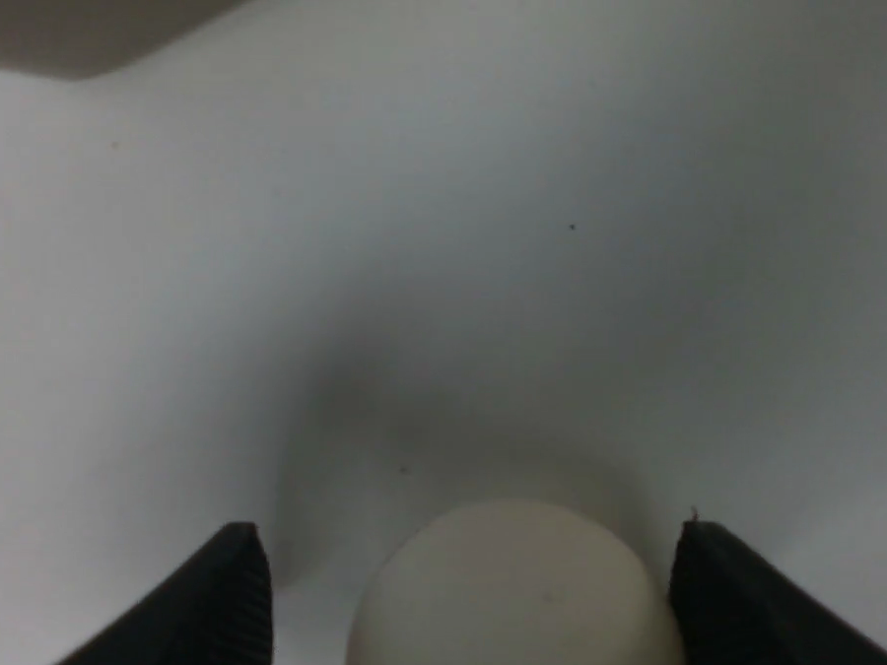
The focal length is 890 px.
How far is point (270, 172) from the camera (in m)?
0.131
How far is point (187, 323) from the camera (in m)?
0.130
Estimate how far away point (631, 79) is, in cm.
13.0
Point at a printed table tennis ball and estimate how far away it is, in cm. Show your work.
Position in the image: (512, 619)
Opposite edges: (360, 604), (667, 604)
Size in the image = 667 - 360 = 307 px
True size: about 3.6 cm
Distance from the camera = focal length * true size / size in the image = 890 * 3.6 / 307 = 10.4 cm
